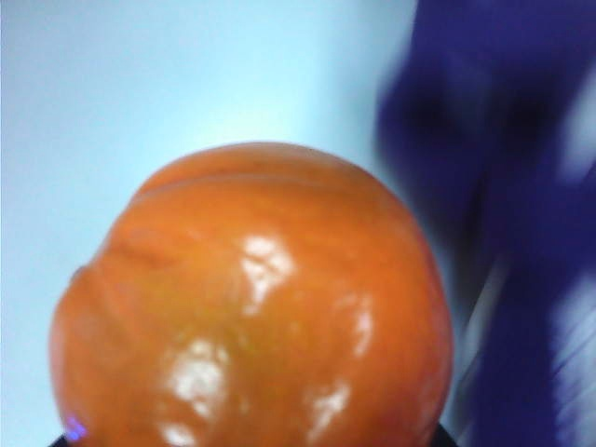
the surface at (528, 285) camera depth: 14 centimetres
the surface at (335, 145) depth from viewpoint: 19 centimetres
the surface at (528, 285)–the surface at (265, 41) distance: 15 centimetres
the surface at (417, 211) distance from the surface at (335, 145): 5 centimetres
